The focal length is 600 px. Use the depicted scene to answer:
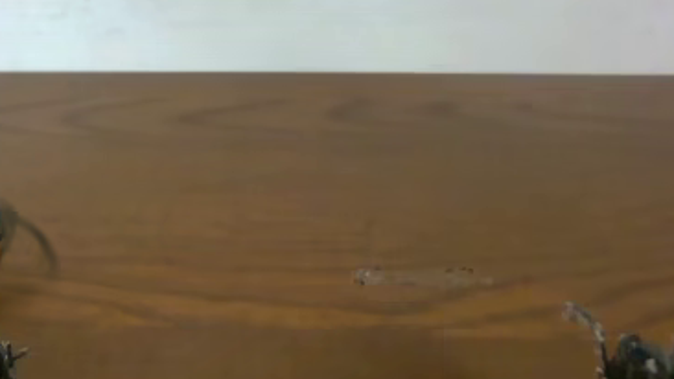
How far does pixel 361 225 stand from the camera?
0.394 meters

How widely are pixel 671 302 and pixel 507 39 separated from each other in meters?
0.327

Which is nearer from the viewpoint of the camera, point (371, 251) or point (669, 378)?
point (669, 378)

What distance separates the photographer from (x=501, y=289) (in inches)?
13.64

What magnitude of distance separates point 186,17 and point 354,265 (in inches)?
13.58

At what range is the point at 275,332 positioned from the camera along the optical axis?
31.7 centimetres

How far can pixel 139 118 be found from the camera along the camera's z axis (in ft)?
1.703

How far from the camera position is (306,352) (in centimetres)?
30.5

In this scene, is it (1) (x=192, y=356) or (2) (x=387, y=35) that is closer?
(1) (x=192, y=356)

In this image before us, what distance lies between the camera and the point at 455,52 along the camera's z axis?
601 mm

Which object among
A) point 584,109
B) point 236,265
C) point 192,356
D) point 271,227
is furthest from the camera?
point 584,109

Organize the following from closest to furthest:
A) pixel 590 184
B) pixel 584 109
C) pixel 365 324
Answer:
pixel 365 324, pixel 590 184, pixel 584 109

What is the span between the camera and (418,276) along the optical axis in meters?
0.354

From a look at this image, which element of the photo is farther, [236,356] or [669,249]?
[669,249]

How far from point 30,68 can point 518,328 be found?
547 millimetres

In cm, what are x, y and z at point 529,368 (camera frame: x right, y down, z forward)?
(9.4, 8.8, 30.0)

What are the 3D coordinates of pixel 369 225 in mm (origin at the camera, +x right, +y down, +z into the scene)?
(20, 23, 394)

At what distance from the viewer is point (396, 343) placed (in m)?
0.312

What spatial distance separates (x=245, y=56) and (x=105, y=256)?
302 millimetres

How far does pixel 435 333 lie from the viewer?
1.045 ft

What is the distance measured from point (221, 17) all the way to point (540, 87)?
0.313 meters

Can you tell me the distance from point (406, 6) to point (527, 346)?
1.209 ft

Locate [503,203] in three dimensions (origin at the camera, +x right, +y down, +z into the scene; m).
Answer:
(0.113, 0.009, 0.419)
